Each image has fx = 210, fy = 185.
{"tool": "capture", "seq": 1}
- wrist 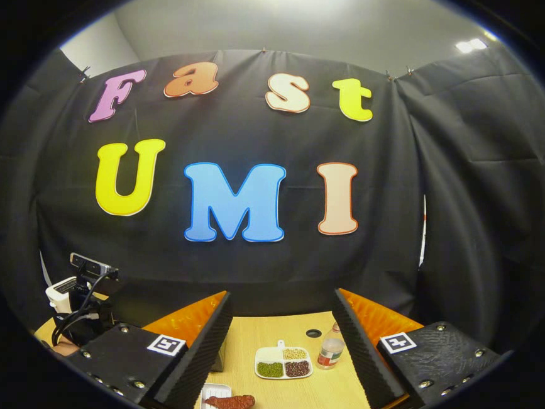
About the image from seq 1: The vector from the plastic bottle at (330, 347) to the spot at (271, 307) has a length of three hundred fifty-six millimetres.
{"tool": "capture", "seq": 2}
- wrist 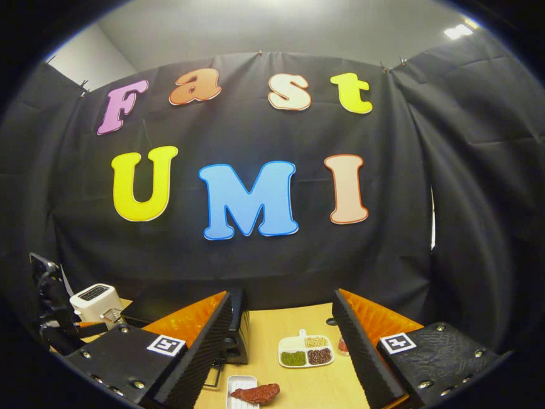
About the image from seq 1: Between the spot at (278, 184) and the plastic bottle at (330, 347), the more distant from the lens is the spot at (278, 184).
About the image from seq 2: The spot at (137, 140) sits six hundred forty-one millimetres from the camera.
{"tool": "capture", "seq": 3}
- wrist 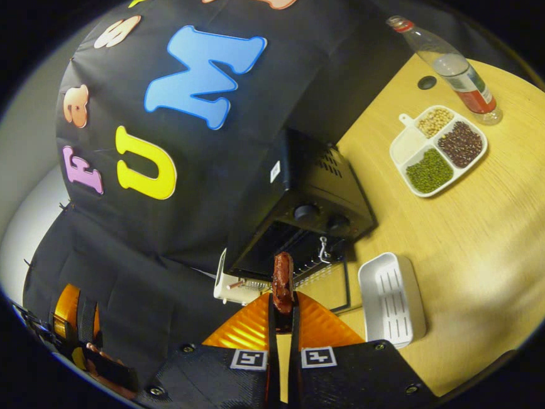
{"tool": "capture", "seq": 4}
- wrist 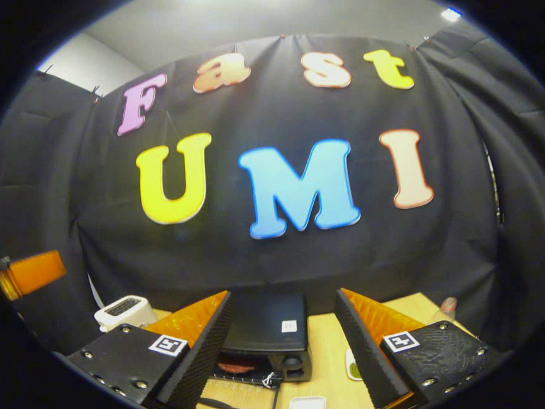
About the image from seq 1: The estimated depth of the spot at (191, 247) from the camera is six hundred forty-four millimetres.
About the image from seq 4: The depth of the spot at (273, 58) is five hundred eighty-seven millimetres.
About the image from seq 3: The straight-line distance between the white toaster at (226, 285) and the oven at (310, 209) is five hundred thirty-three millimetres.
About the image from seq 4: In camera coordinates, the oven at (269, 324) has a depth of three hundred fifty-nine millimetres.
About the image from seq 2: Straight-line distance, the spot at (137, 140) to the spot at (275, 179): five hundred ninety millimetres.
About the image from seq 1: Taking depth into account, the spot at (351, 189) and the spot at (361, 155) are one hundred sixty-six millimetres apart.
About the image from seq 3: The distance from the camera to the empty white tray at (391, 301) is two hundred fifteen millimetres.
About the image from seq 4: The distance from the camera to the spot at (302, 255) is five hundred ninety-nine millimetres.
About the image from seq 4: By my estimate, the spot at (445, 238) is five hundred twenty-nine millimetres from the camera.
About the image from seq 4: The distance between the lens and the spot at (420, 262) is five hundred forty-eight millimetres.
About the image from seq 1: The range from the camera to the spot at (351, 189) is seven hundred nineteen millimetres.
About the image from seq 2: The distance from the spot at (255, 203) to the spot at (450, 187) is seven hundred eighty-four millimetres.
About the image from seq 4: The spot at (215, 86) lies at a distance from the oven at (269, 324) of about eight hundred forty-one millimetres.
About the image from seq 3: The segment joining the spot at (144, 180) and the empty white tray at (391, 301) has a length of eight hundred fifty-five millimetres.
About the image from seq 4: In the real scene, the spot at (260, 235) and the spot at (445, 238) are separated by six hundred eighty-five millimetres, point to point.
